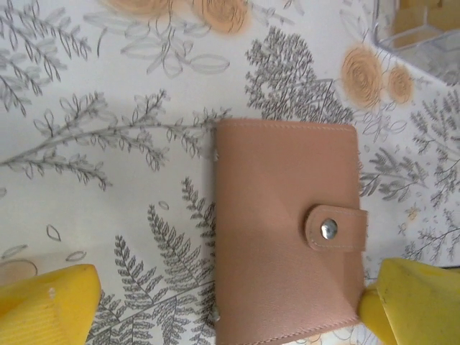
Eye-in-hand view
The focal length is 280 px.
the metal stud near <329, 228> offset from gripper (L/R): right by 4 cm
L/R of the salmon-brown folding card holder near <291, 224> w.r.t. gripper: right
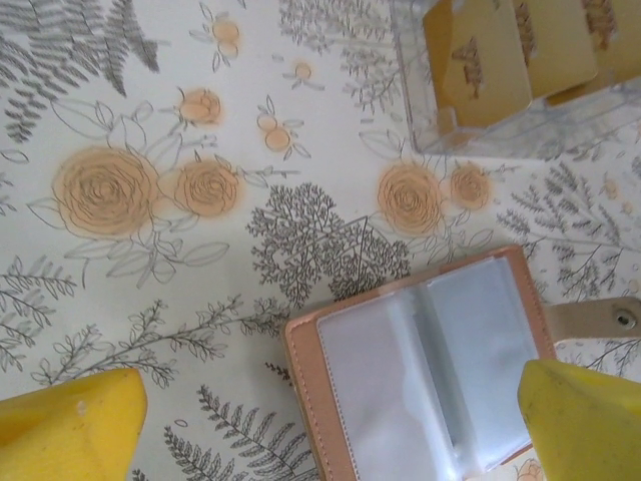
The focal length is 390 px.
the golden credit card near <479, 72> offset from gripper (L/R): right by 8 cm
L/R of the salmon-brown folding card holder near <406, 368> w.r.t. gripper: right
